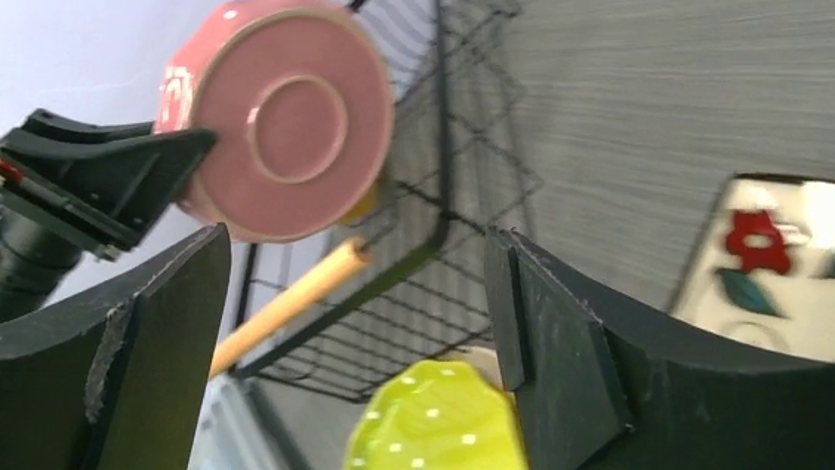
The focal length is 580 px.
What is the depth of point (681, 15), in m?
0.492
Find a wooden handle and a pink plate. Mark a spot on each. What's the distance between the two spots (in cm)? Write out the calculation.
Wooden handle: at (351, 258), depth ~ 33.6 cm
Pink plate: at (279, 73), depth ~ 38.1 cm
Offset across the image ~ 12.5 cm
Depth offset = 38.1 - 33.6 = 4.5 cm
Total distance = sqrt(offset across the image**2 + depth offset**2) = sqrt(12.5**2 + 4.5**2) = 13.3 cm
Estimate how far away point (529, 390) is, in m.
0.119
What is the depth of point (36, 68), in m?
0.668
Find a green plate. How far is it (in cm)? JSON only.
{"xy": [433, 454], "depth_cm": 44.4}
